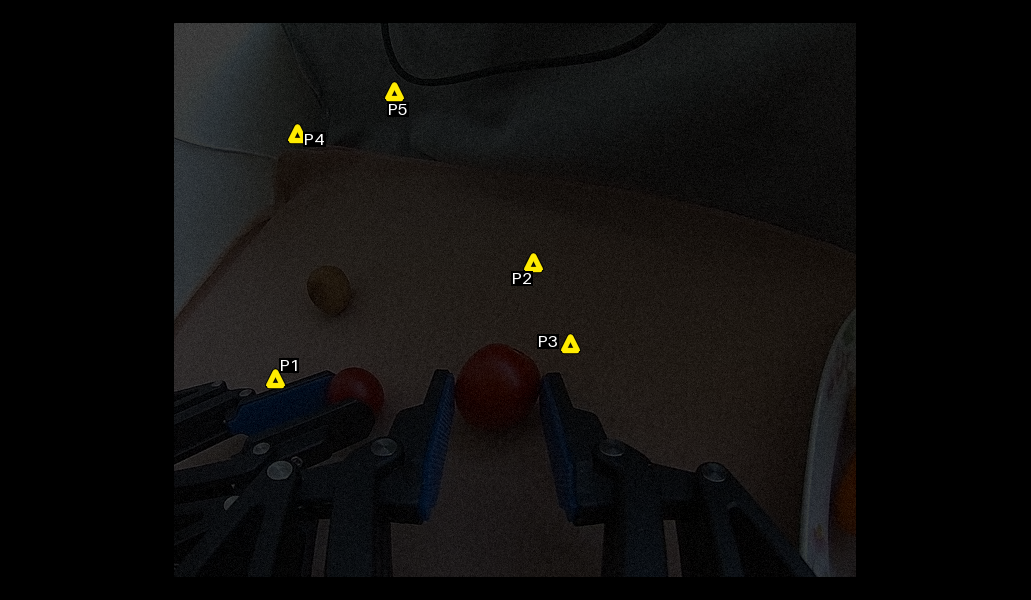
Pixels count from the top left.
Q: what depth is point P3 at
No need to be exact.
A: 15 centimeters.
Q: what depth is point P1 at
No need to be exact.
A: 17 centimeters.
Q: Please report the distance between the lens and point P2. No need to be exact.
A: 18 centimeters.
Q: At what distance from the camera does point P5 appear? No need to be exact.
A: 23 centimeters.
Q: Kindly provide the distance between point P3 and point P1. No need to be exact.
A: 17 centimeters.
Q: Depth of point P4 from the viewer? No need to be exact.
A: 28 centimeters.
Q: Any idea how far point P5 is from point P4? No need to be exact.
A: 15 centimeters.
